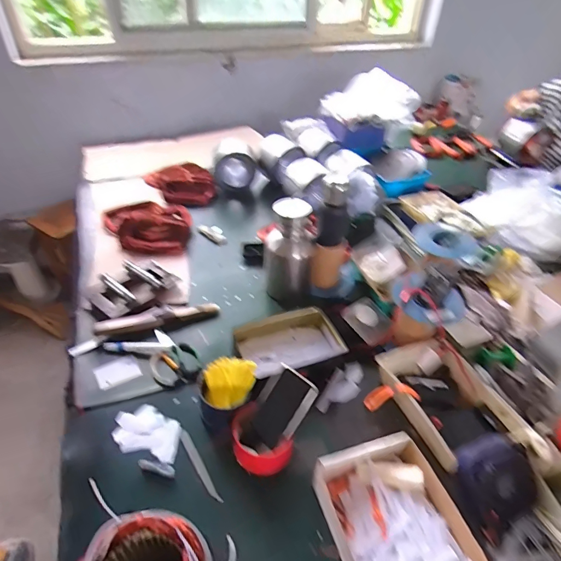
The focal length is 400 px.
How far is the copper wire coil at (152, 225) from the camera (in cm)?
117.7
